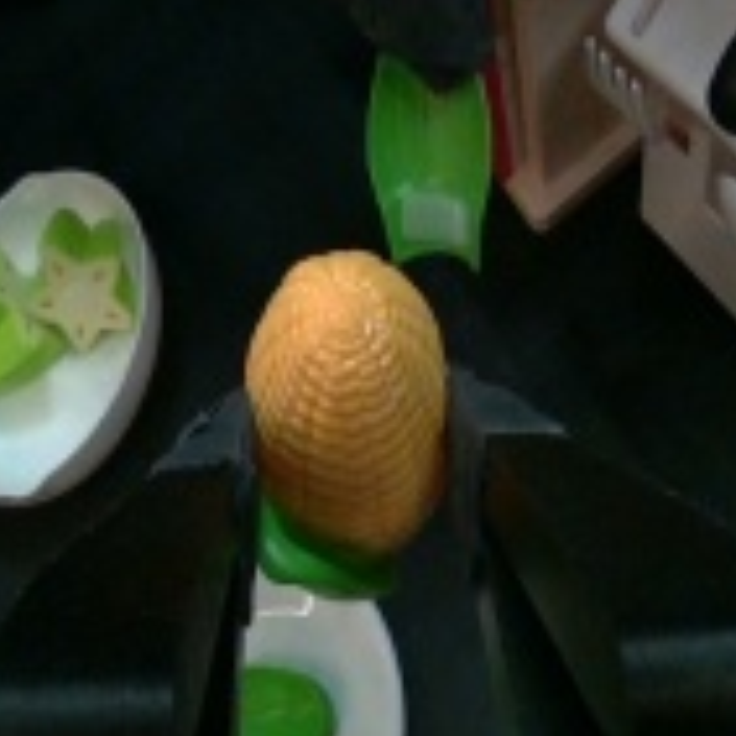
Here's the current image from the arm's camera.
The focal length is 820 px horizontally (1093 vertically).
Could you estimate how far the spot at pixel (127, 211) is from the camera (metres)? Roughly 0.331 m.
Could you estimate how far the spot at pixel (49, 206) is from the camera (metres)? Roughly 0.347 m.
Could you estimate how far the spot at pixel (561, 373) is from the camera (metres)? Roughly 0.299 m.
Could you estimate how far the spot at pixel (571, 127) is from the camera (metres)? Roughly 0.298 m.
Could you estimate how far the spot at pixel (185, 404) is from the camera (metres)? Roughly 0.329 m.
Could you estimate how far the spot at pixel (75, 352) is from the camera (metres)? Roughly 0.336 m.
